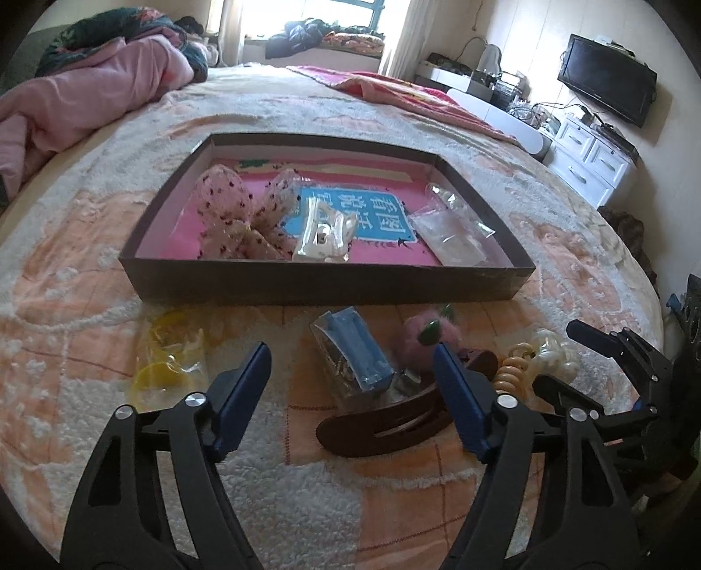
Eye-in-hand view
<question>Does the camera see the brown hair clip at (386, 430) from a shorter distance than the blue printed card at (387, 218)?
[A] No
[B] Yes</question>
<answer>[B] Yes</answer>
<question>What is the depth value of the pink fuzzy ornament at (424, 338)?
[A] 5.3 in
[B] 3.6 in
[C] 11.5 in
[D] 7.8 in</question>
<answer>[A] 5.3 in</answer>
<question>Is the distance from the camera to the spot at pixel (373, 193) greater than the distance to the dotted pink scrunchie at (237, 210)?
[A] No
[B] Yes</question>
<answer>[B] Yes</answer>
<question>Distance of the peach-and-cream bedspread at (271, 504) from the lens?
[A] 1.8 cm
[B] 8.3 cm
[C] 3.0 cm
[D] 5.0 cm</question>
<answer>[B] 8.3 cm</answer>
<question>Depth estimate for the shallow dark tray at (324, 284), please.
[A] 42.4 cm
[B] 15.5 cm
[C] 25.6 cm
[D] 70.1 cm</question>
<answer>[B] 15.5 cm</answer>
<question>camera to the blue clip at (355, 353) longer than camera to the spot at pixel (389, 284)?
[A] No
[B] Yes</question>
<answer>[A] No</answer>
